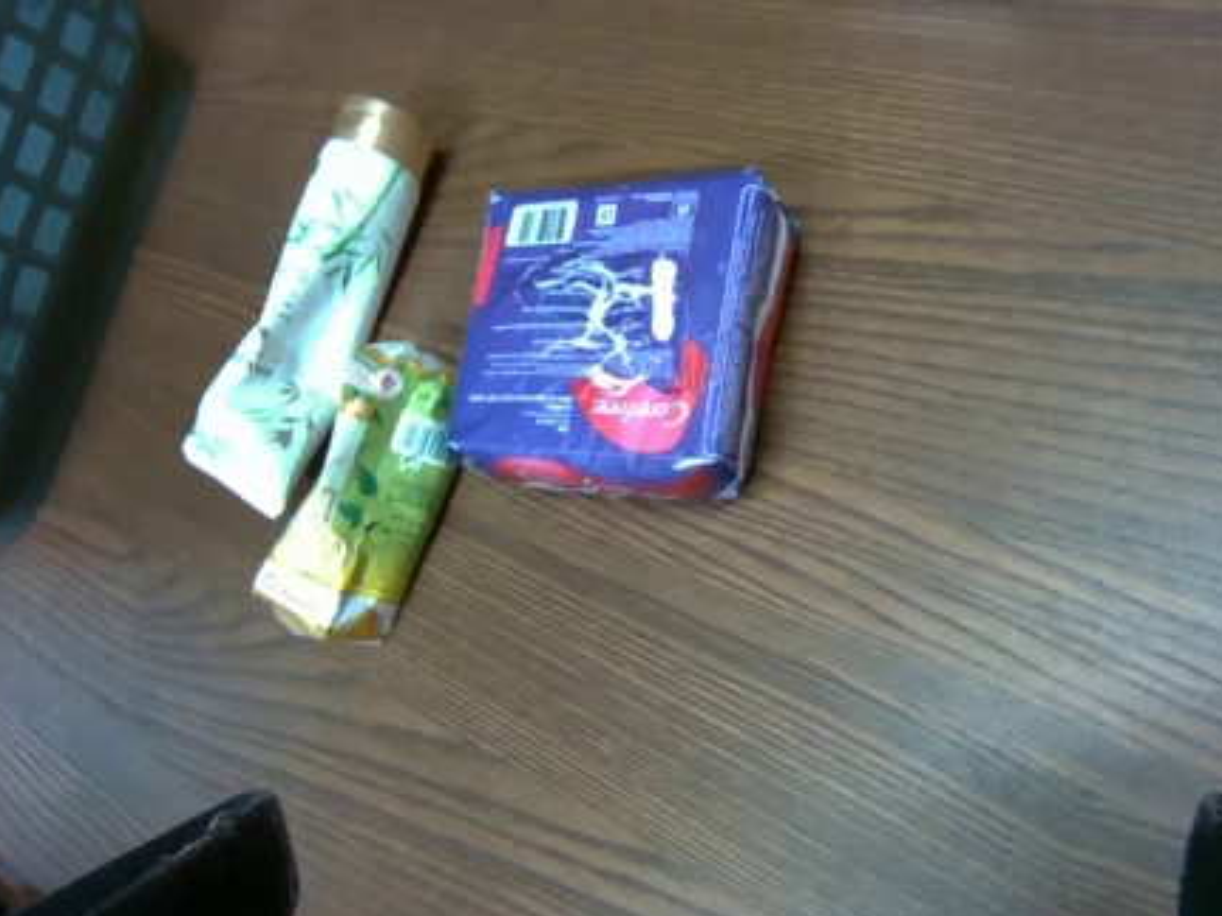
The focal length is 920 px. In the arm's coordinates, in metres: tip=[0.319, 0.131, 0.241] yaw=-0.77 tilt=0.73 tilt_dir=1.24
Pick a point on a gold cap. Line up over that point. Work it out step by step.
Gold cap: pixel (378, 126)
Going straight down, the gripper lands at: (985, 748)
Error right in the picture ≈ -0.269 m
Error up in the picture ≈ 0.288 m
Picture right, in the arm's axes = (cos(yaw), sin(yaw)) = (cos(-0.77), sin(-0.77)) = (0.718, -0.696)
Picture up, in the arm's axes = (-sin(yaw), cos(yaw)) = (0.696, 0.718)
Move = error right × picture right + error up × picture up = -0.269 × (0.718, -0.696) + 0.288 × (0.696, 0.718) = (0.007, 0.394) m
Goal = tip + move = (0.319, 0.131) + (0.007, 0.394) = (0.326, 0.525) m
Length of the move = √(0.007² + 0.394²) = 0.394 m
Lined up before moving (within 0.02 m)? 0.394 ≥ 0.02, so no
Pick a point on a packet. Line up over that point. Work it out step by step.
Packet: pixel (338, 568)
Going straight down, the gripper lands at: (985, 748)
Error right in the picture ≈ -0.268 m
Error up in the picture ≈ 0.071 m
Picture right, in the arm's axes = (cos(yaw), sin(yaw)) = (cos(-0.77), sin(-0.77)) = (0.718, -0.696)
Picture up, in the arm's axes = (-sin(yaw), cos(yaw)) = (0.696, 0.718)
Move = error right × picture right + error up × picture up = -0.268 × (0.718, -0.696) + 0.071 × (0.696, 0.718) = (-0.143, 0.238) m
Goal = tip + move = (0.319, 0.131) + (-0.143, 0.238) = (0.176, 0.369) m
Length of the move = √((-0.143)² + 0.238²) = 0.278 m
Lined up before moving (within 0.02 m)? 0.278 ≥ 0.02, so no
